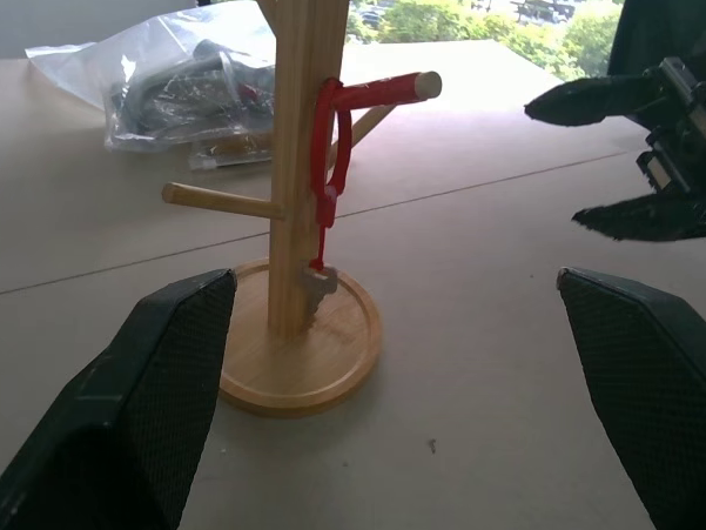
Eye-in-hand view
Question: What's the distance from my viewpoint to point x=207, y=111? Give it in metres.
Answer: 0.454 m.

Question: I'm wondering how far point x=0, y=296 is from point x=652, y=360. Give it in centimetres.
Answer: 36.2 cm.

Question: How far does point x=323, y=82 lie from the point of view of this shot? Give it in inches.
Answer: 7.5 in.

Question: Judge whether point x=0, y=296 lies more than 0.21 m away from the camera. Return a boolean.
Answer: True

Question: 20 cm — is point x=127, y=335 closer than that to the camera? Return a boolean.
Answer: True

